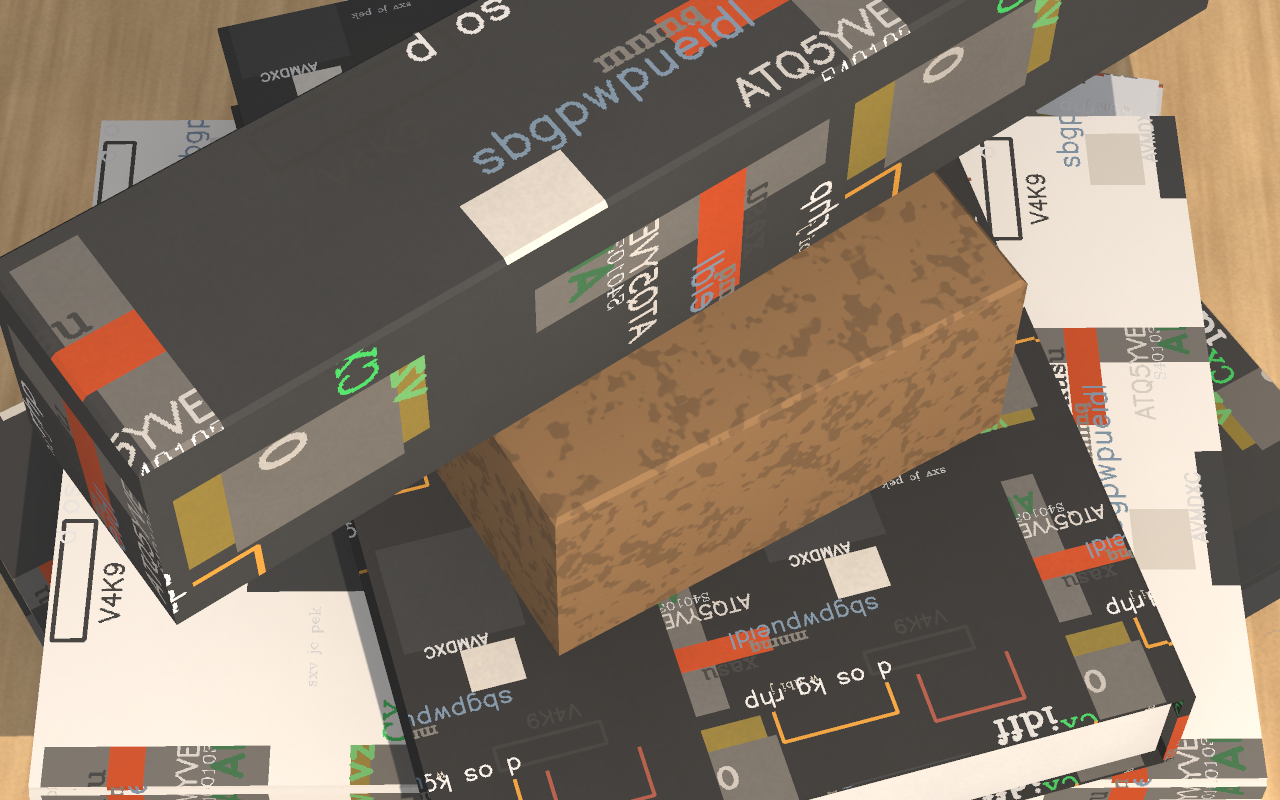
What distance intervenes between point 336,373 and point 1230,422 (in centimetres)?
20.4

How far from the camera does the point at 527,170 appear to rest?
1.337 feet

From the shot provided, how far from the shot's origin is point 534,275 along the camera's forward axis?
1.333 ft

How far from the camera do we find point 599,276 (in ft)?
1.370

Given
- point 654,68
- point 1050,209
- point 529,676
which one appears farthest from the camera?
point 1050,209

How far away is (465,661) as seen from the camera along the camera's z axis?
1.506 ft

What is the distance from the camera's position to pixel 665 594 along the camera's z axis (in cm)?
46.3

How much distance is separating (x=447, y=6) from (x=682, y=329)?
114mm

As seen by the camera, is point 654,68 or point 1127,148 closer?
point 654,68

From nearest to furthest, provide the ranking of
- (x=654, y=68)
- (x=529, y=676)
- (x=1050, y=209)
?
(x=654, y=68) → (x=529, y=676) → (x=1050, y=209)

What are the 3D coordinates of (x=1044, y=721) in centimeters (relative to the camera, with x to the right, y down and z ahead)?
(6.2, 4.9, 45.4)

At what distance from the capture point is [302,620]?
0.489 metres

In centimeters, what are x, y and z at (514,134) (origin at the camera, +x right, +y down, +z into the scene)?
(-1.7, -3.7, 41.1)

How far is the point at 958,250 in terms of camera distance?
0.452 metres

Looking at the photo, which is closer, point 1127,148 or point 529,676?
point 529,676

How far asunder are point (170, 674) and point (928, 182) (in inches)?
5.78

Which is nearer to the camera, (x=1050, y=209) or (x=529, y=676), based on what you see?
(x=529, y=676)

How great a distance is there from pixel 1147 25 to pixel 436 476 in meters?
0.134

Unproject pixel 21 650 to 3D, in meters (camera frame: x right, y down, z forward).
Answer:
(-0.114, 0.046, 0.546)

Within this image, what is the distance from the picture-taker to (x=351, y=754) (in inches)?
18.73

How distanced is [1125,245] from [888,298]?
0.099m

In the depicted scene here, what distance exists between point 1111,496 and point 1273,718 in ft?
0.218

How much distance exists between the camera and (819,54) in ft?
1.375
